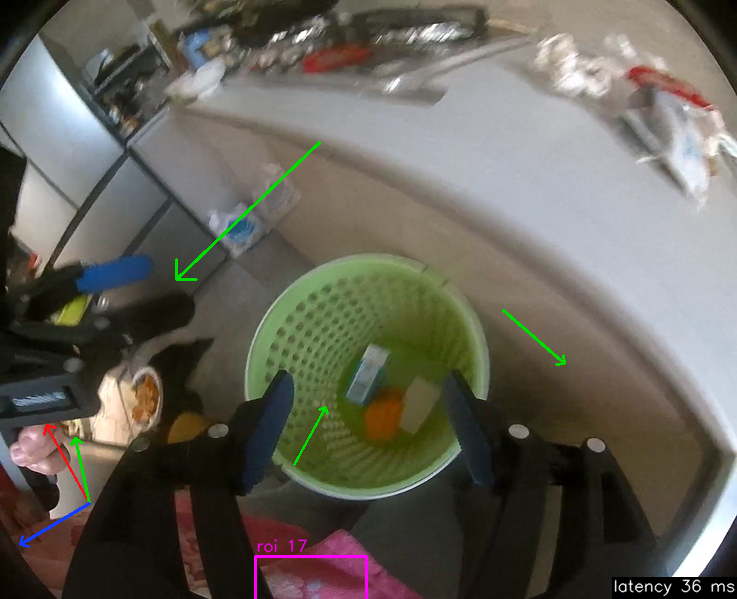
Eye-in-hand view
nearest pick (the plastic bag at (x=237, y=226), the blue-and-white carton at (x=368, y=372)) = the blue-and-white carton
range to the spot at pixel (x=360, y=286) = 0.373 m
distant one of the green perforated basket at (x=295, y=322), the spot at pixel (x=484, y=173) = the green perforated basket at (x=295, y=322)
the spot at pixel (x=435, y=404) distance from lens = 0.472 m
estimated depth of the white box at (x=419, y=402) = 0.481 m
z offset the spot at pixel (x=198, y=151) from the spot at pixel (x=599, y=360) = 0.818 m
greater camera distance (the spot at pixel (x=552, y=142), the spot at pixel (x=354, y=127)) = the spot at pixel (x=354, y=127)
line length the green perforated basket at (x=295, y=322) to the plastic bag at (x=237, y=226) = 1.098 m
